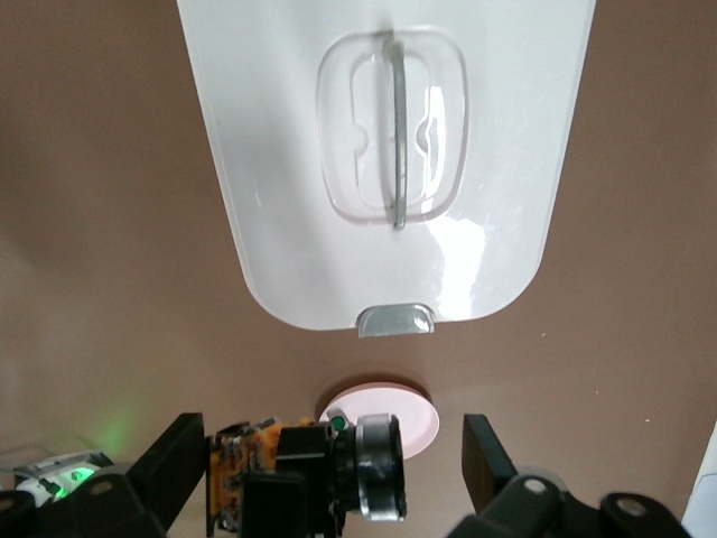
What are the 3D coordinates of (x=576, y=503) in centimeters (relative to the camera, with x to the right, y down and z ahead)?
(5.3, 5.7, 10.6)

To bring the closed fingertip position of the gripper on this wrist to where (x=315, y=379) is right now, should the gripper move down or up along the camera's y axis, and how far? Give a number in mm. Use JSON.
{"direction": "down", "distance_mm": 88}

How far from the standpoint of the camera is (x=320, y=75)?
26.2 centimetres

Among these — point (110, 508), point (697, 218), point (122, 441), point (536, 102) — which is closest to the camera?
point (110, 508)

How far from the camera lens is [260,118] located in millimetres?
274

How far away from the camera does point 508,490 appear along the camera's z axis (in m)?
0.106

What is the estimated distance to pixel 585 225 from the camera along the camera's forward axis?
49.8 cm

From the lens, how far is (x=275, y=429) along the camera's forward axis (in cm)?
15.1

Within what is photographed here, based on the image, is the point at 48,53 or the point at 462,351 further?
the point at 462,351

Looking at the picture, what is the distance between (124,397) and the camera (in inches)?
24.44

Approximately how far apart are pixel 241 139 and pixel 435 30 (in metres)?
0.136

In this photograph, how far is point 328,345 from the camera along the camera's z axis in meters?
0.583

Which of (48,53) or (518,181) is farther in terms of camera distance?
(48,53)

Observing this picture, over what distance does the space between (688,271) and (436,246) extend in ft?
1.360

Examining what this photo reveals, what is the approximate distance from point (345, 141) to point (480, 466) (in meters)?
0.218

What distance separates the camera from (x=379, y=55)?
25.7 cm

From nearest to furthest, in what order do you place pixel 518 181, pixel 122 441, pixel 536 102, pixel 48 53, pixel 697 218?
pixel 536 102 → pixel 518 181 → pixel 48 53 → pixel 697 218 → pixel 122 441

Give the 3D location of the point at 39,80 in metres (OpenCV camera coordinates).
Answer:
(-0.292, -0.175, 0.390)

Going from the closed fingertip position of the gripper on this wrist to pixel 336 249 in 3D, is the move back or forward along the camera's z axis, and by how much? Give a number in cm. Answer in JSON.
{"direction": "forward", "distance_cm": 16.3}

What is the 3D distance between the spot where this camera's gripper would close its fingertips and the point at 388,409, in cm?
50.3

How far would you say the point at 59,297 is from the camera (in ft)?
1.707

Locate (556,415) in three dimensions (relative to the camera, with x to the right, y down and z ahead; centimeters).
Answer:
(30.9, 22.5, 68.7)

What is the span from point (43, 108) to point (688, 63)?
23.92 inches

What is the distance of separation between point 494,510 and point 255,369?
54.4 cm

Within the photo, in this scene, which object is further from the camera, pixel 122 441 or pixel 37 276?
pixel 122 441

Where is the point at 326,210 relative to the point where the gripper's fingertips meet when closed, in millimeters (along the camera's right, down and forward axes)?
(-15, -108, 146)

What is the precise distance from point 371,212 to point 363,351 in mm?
317
